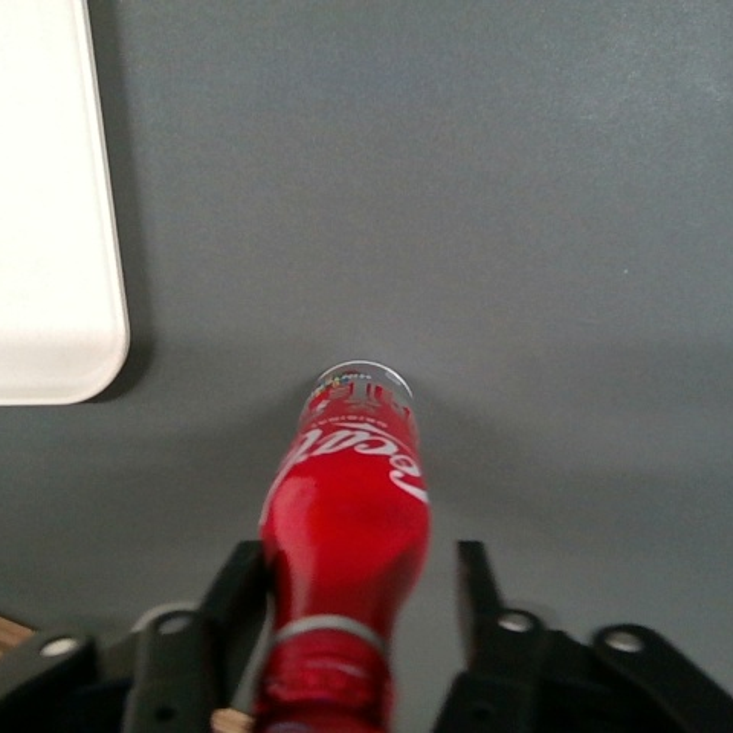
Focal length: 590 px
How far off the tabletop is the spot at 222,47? Its height is 0.0cm.
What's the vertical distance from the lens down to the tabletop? The camera is at 26.5cm.
